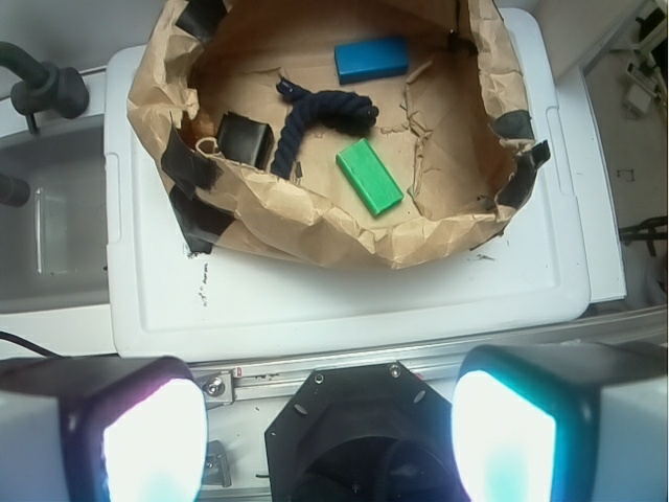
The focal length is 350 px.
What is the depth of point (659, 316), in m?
0.281
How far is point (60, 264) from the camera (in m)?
0.312
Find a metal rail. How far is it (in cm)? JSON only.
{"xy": [273, 382], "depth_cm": 28.8}
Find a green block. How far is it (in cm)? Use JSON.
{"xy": [368, 176], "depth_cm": 28.5}
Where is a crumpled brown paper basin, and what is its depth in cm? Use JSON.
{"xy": [315, 224], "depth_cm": 17.9}
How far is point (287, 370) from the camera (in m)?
0.288
